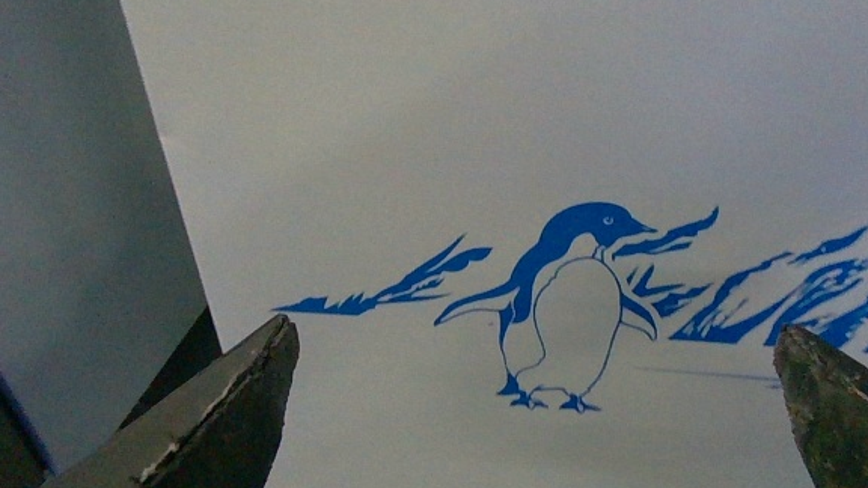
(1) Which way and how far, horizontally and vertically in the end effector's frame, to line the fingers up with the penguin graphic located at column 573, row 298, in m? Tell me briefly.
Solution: You'd move 0.029 m right and 0.084 m down.
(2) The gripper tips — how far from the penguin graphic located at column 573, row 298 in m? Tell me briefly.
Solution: The gap is 0.149 m.
